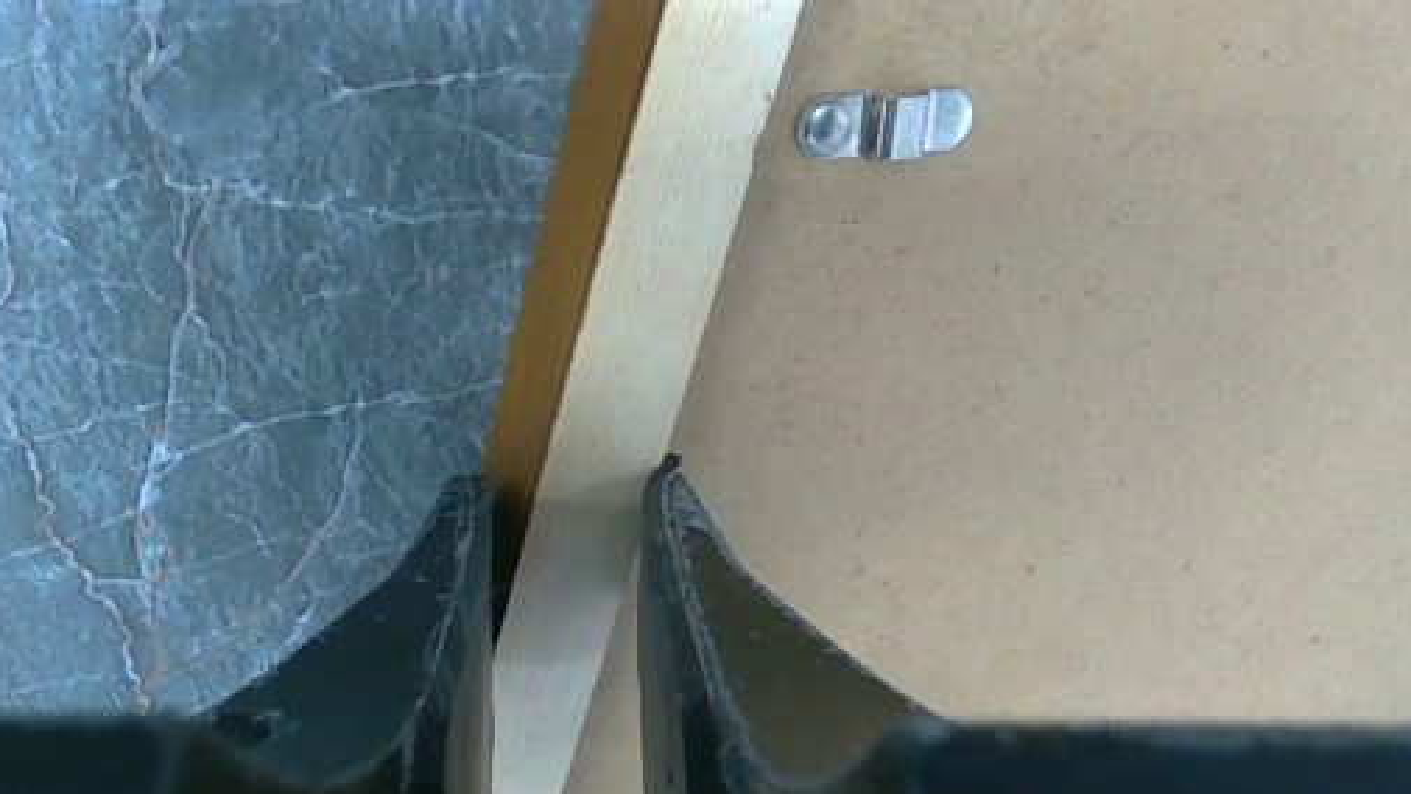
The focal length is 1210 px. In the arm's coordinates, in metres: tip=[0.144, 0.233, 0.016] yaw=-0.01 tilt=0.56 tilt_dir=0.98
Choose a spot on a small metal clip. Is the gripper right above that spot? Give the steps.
Small metal clip: at (867, 127)
Spot straight below the gripper: (573, 497)
Offset right in the picture ≈ 0.037 m
Offset up in the picture ≈ 0.043 m
Picture right, in the arm's axes = (cos(yaw), sin(yaw)) = (cos(-0.01), sin(-0.01)) = (1.000, -0.010)
Picture up, in the arm's axes = (-sin(yaw), cos(yaw)) = (0.010, 1.000)
Move = offset right × picture right + offset up × picture up = 0.037 × (1.000, -0.010) + 0.043 × (0.010, 1.000) = (0.037, 0.043) m
Target = tip + move = (0.144, 0.233) + (0.037, 0.043) = (0.181, 0.276) m
Distance to move = √(0.037² + 0.043²) = 0.057 m
Lined up (within 0.02 m)? 0.057 ≥ 0.02, so no
